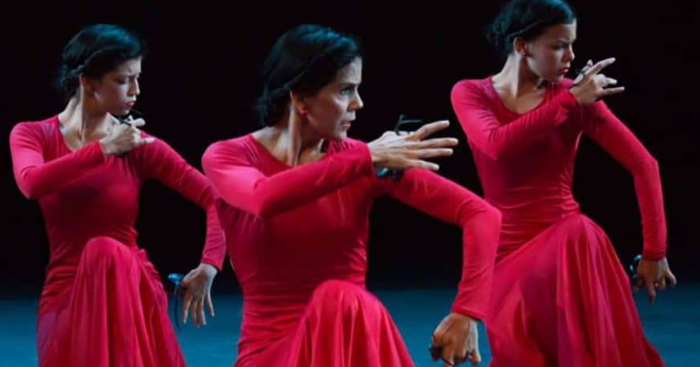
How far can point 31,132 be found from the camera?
574 cm

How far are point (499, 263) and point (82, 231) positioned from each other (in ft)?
4.07

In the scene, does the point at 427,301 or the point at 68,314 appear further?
the point at 427,301

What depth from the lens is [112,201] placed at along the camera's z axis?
5755mm

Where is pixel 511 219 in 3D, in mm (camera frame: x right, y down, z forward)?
(469, 103, 6119)

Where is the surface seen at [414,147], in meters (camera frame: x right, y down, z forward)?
(0.12, -0.06, 3.80)

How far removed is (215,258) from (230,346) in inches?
87.8

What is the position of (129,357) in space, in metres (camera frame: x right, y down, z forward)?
(-0.56, 0.44, 5.33)

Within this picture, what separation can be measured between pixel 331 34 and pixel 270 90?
9.7 inches

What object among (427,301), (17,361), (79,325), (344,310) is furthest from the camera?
(427,301)

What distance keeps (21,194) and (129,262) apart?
656cm

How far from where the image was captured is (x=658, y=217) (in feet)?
18.9

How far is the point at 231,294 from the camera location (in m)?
10.2

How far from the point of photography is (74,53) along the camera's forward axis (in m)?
5.84

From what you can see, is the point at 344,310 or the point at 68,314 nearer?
the point at 344,310

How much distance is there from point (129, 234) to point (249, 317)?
167 cm

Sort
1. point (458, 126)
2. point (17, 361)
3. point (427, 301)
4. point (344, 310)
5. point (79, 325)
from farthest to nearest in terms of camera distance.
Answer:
point (458, 126) > point (427, 301) > point (17, 361) > point (79, 325) > point (344, 310)

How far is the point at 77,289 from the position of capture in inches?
211

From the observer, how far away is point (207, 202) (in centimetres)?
568

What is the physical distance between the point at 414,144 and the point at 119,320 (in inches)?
68.8

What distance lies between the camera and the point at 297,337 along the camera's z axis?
3.88 metres

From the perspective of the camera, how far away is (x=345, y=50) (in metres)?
4.11

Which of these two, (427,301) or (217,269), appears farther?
(427,301)
